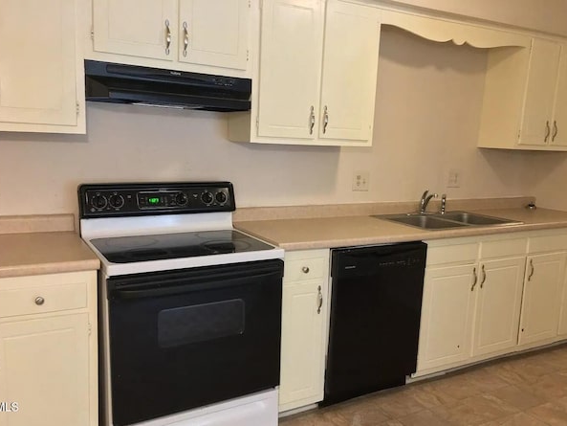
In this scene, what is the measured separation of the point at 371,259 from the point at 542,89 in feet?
6.39

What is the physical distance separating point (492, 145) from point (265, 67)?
77.8 inches

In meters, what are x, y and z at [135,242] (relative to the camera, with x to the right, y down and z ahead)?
(-0.67, 0.13, 2.27)

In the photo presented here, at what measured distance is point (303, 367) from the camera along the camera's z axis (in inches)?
96.7

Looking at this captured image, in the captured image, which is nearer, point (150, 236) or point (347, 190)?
point (150, 236)

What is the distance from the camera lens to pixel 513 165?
12.8 ft

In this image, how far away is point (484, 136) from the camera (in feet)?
11.9

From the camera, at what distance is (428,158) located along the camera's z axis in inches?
136

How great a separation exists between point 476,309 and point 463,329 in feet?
0.49

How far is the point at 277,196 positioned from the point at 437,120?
134cm

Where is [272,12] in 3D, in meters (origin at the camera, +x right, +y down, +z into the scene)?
(-0.05, -0.97, 2.41)

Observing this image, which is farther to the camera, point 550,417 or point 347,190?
point 347,190

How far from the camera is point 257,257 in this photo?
218 cm

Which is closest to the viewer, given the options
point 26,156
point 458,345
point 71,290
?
point 71,290

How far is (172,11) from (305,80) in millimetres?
732

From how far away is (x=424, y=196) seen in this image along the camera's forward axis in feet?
10.9

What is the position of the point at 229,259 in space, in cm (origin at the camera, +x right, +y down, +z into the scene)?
(-23, 20, 212)

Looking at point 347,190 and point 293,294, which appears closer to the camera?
point 293,294

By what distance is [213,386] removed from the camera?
214 centimetres

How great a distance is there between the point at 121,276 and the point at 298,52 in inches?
55.1

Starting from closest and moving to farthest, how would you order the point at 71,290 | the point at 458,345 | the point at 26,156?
the point at 71,290 < the point at 26,156 < the point at 458,345

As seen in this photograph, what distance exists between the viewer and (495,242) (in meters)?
2.99

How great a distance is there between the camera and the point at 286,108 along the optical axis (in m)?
2.53
